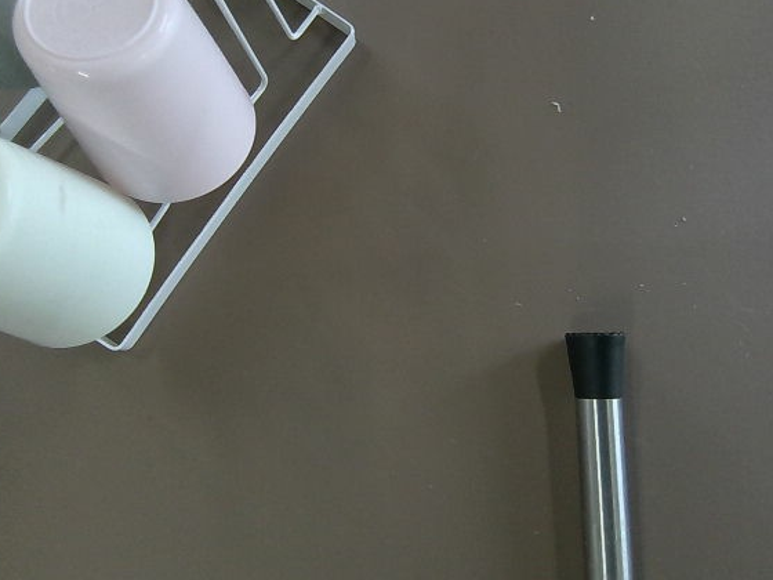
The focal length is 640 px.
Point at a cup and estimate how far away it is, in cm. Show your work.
Location: (142, 86)
Opposite edges: (65, 120), (204, 28)
Span in the image = sqrt((204 - 65)**2 + (120 - 28)**2) = 167 px
Actual span ~ 6.1 cm
Depth = focal length * actual span / span in the image = 640 * 6.1 / 167 = 23.4 cm
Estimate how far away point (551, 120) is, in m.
0.390
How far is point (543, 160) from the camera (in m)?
0.386
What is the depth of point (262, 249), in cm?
36.8
